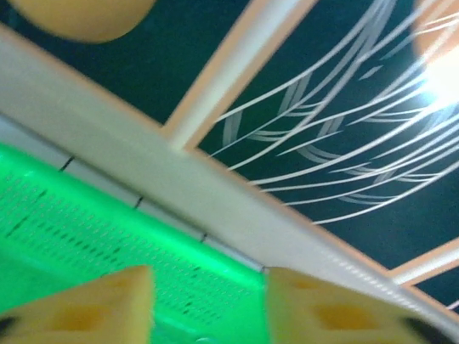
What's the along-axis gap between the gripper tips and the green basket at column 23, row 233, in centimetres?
17.0 centimetres
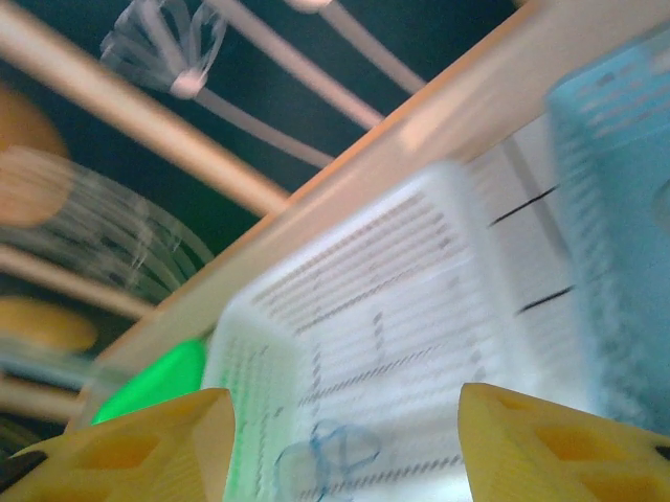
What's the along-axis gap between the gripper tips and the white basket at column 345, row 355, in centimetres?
30.1 centimetres
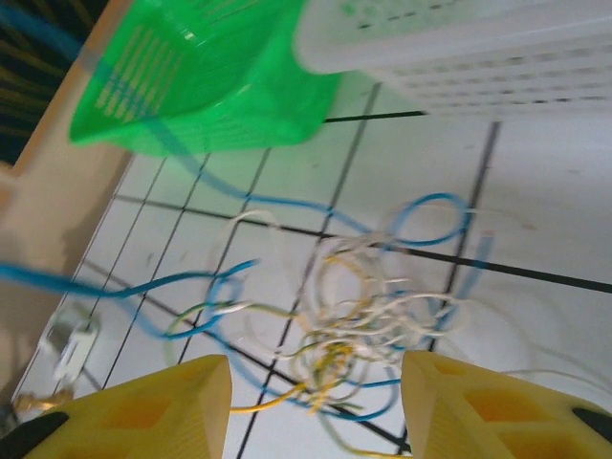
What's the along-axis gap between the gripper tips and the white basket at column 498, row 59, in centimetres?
9.6 centimetres
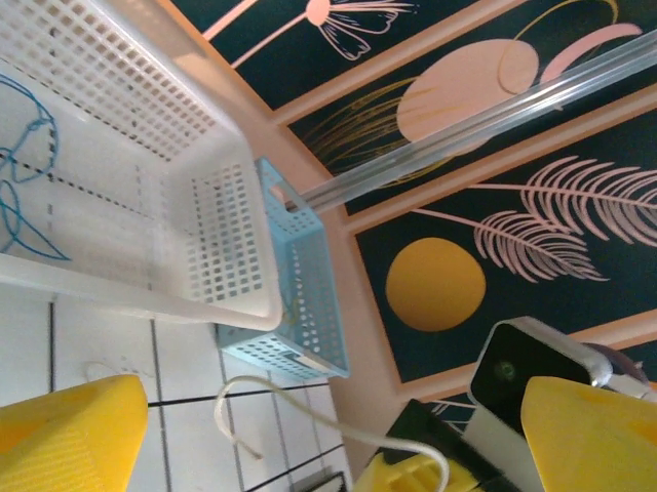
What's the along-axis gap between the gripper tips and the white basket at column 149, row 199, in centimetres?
36.0 centimetres
